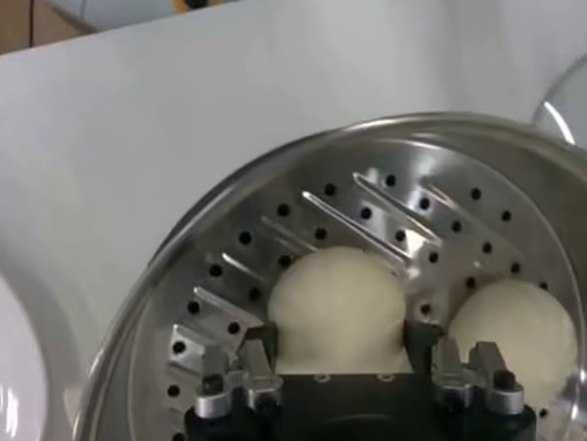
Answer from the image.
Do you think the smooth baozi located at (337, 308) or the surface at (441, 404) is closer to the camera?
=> the surface at (441, 404)
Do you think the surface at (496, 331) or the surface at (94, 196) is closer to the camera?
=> the surface at (496, 331)
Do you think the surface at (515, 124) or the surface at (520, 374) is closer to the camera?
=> the surface at (515, 124)
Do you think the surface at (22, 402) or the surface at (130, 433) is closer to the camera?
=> the surface at (130, 433)
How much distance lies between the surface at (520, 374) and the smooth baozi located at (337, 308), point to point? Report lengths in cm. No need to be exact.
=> about 11 cm
